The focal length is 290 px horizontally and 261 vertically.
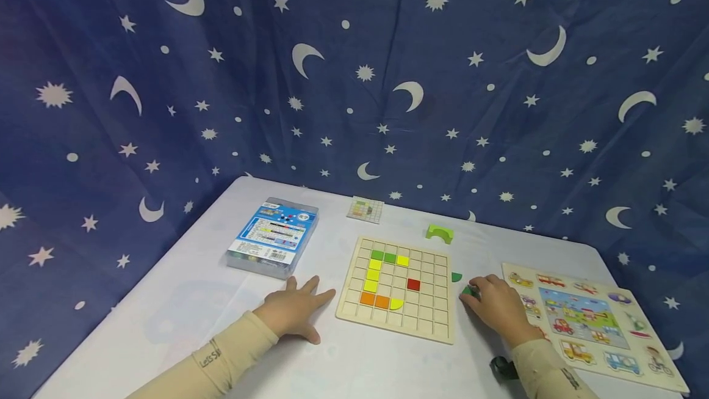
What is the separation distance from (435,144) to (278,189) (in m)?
0.437

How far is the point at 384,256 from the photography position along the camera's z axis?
65.8 centimetres

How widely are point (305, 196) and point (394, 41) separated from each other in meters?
0.458

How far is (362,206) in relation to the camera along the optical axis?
2.592 ft

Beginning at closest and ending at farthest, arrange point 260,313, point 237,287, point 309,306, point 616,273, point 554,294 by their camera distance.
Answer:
point 260,313 → point 309,306 → point 237,287 → point 554,294 → point 616,273

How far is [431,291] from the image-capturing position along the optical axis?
1.980 feet

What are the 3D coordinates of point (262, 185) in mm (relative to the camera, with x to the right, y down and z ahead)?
(-253, -43, 814)

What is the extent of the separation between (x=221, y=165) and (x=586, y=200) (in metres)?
0.922

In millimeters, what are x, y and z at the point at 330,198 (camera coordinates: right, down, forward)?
(-64, -3, 799)

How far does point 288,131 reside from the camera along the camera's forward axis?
68.4cm

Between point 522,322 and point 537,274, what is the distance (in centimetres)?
24.0

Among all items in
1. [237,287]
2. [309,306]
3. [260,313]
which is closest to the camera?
[260,313]

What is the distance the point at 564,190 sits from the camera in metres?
0.691

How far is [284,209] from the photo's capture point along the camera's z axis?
692mm

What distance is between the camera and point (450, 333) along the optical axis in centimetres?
54.1

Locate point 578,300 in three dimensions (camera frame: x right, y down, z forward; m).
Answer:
(0.495, 0.248, 0.630)

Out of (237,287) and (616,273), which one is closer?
(237,287)

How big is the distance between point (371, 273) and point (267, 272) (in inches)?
8.32

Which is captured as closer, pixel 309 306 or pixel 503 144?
pixel 309 306

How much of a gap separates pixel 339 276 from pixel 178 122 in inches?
18.87

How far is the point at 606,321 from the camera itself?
1.963 feet

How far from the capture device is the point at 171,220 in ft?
2.037
